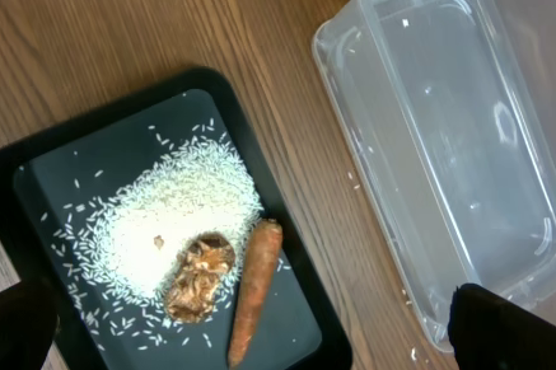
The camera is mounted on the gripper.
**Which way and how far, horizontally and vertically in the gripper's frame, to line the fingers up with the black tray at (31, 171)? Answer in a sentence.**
The in-plane displacement from the gripper axis to the black tray at (31, 171) amounts to 0.168 m left and 0.075 m down.

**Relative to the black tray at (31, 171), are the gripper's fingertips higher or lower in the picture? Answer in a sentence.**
In the picture, the gripper's fingertips appear lower than the black tray at (31, 171).

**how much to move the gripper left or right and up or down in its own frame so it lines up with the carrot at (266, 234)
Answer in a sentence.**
In the end effector's frame, pointing the fingers straight at the carrot at (266, 234) calls for a shift of 0.009 m right and 0.128 m down.

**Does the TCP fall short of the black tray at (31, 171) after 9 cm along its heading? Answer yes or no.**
Yes

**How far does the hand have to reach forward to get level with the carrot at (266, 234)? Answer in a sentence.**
Along the tool axis, the carrot at (266, 234) sits beyond the tool tip by 0.194 m.

